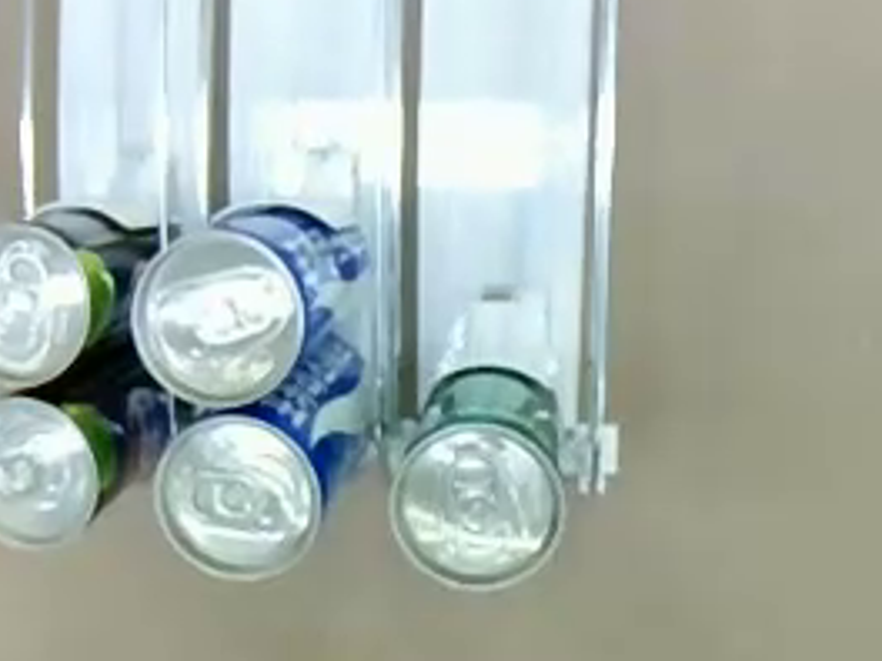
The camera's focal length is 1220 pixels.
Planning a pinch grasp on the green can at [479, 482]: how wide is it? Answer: around 49 millimeters
